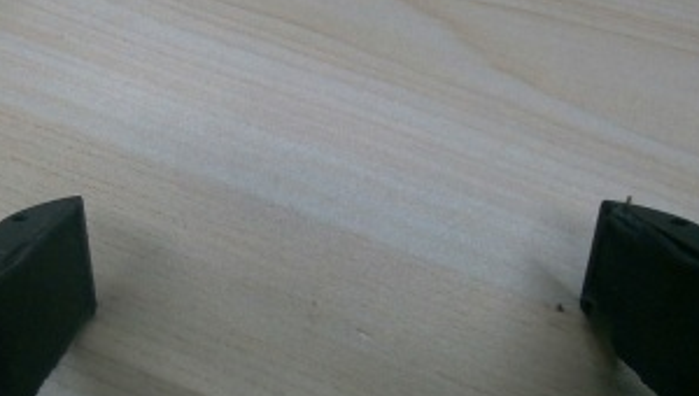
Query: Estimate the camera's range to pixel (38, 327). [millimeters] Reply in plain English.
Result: The z-distance from the camera to pixel (38, 327) is 59 mm.
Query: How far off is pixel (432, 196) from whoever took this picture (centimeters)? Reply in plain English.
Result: Seen from the camera, pixel (432, 196) lies at a depth of 11.3 cm.
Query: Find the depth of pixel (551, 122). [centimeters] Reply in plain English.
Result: From the lens, pixel (551, 122) is about 12.5 cm away.
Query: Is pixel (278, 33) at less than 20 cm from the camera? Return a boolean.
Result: True
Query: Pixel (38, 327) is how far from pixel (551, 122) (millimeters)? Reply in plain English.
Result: distance from pixel (551, 122) to pixel (38, 327) is roughly 113 mm
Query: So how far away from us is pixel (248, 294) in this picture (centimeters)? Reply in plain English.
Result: Pixel (248, 294) has a depth from the camera of 9.9 cm.
